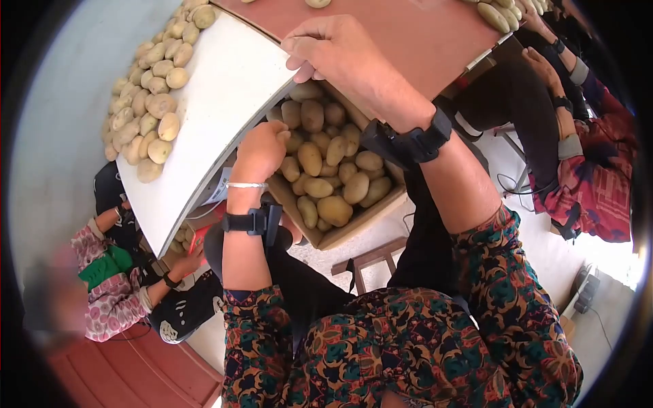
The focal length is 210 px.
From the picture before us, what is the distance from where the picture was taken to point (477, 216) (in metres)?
0.177

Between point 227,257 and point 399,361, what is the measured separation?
0.252 metres

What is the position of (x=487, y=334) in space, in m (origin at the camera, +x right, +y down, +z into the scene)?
(0.166, 0.132, 0.136)

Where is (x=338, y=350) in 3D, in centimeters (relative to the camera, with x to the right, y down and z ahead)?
(1.3, 17.0, 20.4)

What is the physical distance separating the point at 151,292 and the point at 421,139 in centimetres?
79.5

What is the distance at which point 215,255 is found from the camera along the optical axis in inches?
12.02

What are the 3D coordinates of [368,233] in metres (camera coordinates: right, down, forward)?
(0.148, 0.097, 0.728)

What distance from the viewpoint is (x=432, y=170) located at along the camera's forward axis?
0.616 ft

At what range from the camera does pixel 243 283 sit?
252mm

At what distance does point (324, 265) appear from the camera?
76.8 centimetres

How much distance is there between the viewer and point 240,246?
0.826ft

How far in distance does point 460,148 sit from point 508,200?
0.763 metres

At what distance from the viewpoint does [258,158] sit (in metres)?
0.264

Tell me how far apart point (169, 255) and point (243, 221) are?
0.625 m

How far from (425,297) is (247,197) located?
0.884 feet

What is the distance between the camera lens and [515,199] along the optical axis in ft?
1.979

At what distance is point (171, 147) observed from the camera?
1.146 ft
